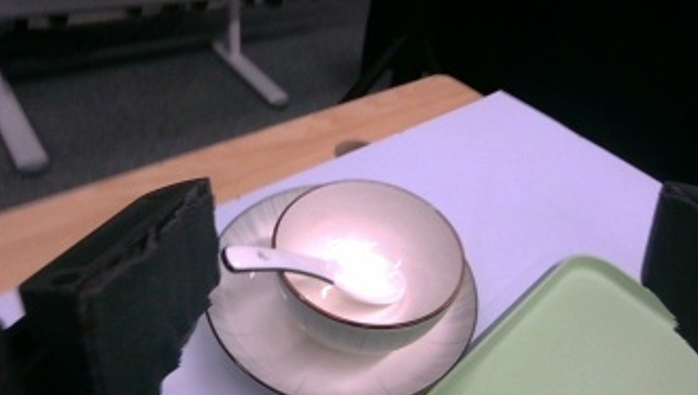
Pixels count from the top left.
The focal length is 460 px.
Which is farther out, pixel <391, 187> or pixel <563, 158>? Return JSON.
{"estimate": "pixel <563, 158>"}
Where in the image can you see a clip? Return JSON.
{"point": null}
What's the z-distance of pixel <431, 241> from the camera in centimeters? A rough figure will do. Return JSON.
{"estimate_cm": 30}
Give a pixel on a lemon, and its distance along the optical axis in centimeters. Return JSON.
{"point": null, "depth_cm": null}
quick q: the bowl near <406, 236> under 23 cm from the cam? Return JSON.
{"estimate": false}
